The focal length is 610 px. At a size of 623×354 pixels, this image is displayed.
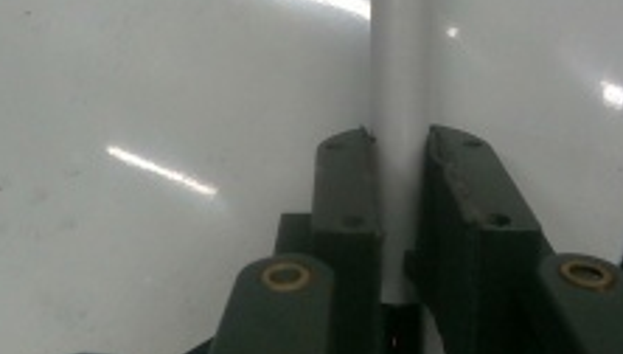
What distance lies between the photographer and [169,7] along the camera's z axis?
0.120 m

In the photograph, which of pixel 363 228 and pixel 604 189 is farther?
pixel 604 189

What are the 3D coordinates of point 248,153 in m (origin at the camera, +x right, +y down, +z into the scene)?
(-0.012, -0.005, 0.118)

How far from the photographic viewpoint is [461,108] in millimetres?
95

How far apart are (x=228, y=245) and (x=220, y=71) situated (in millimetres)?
34

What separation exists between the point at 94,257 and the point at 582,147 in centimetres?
9.7

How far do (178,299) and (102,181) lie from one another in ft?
0.094

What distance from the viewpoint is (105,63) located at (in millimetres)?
125

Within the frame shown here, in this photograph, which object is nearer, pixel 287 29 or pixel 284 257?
pixel 284 257

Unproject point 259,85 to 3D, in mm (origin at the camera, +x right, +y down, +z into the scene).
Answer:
(-10, -17, 116)

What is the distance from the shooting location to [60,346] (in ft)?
0.435

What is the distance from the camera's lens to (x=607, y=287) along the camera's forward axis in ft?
0.219

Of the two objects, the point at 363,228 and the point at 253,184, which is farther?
the point at 253,184

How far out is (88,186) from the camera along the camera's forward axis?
0.128 meters

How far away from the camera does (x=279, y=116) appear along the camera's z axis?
0.116 m

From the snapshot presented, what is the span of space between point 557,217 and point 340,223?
1.88 inches

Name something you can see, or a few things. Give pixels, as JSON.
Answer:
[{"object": "smooth white marker", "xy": [402, 63]}]

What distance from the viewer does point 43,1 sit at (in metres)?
0.127
